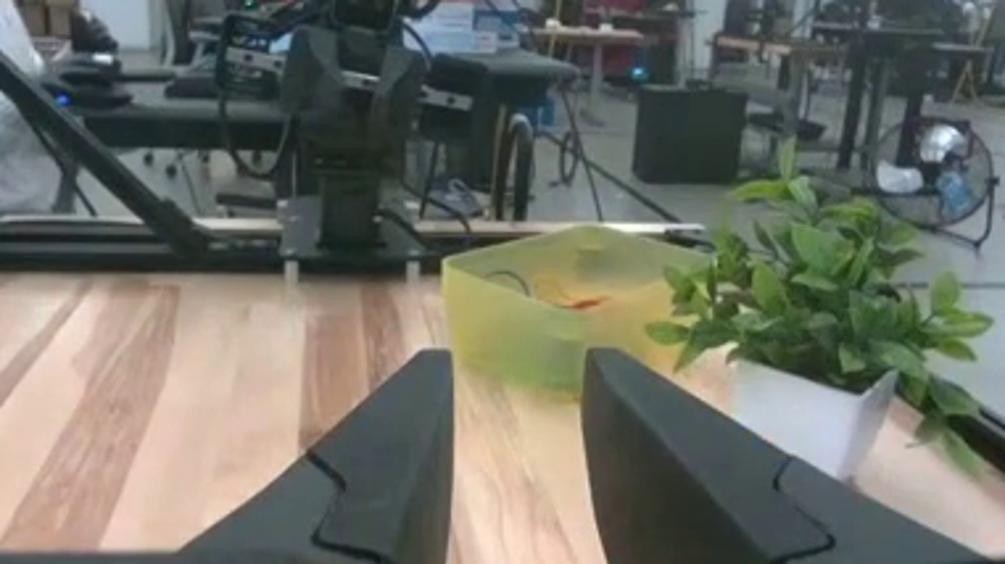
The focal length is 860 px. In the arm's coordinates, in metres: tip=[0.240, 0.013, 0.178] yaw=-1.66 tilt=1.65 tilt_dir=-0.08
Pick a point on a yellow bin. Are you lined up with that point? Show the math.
Yellow bin: pixel (526, 317)
Going straight down, the gripper lands: below the picture
Error right in the picture ≈ 0.056 m
Error up in the picture ≈ 0.412 m
Picture right, in the arm's axes = (cos(yaw), sin(yaw)) = (cos(-1.66), sin(-1.66)) = (-0.089, -0.996)
Picture up, in the arm's axes = (-sin(yaw), cos(yaw)) = (0.996, -0.089)
Move = error right · picture right + error up · picture up = 0.056 · (-0.089, -0.996) + 0.412 · (0.996, -0.089) = (0.405, -0.092) m
Target = tip + move = (0.240, 0.013) + (0.405, -0.092) = (0.645, -0.079) m
Length of the move = √(0.405² + (-0.092)²) = 0.415 m
Lined up (within 0.02 m)? 0.415 ≥ 0.02, so no
